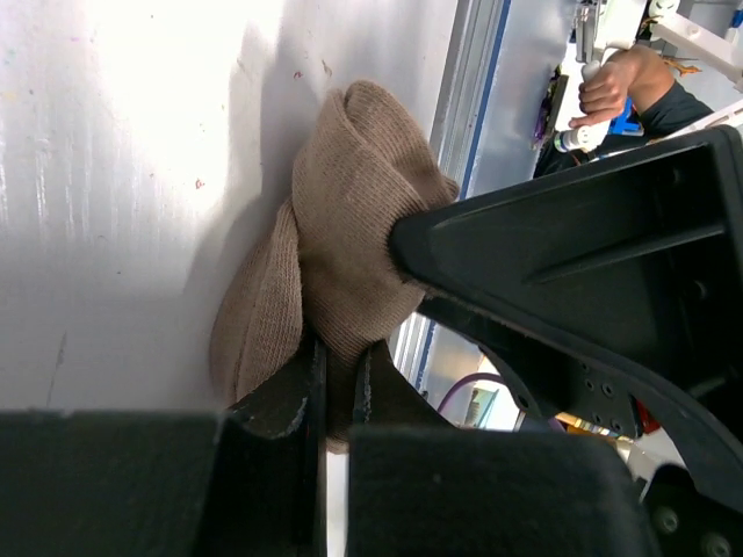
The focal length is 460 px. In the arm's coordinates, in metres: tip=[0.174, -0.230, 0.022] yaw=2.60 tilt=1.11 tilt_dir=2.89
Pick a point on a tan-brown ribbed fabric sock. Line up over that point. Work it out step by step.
Tan-brown ribbed fabric sock: pixel (320, 272)
Spot straight below the gripper: (300, 316)
Error right in the image ≈ -0.015 m, ignoring height (the point only appears right of the landing spot because of the viewpoint)
Error up in the image ≈ 0.034 m
Image right, in the arm's axes = (cos(yaw), sin(yaw)) = (cos(2.60), sin(2.60)) = (-0.857, 0.516)
Image up, in the arm's axes = (-sin(yaw), cos(yaw)) = (-0.516, -0.857)
Move = error right × image right + error up × image up = -0.015 × (-0.857, 0.516) + 0.034 × (-0.516, -0.857) = (-0.005, -0.037) m
Goal = tip + move = (0.174, -0.230) + (-0.005, -0.037) = (0.169, -0.267) m
Distance to move = √((-0.005)² + (-0.037)²) = 0.037 m
Lined up before the move (within 0.02 m)? 0.037 ≥ 0.02, so no
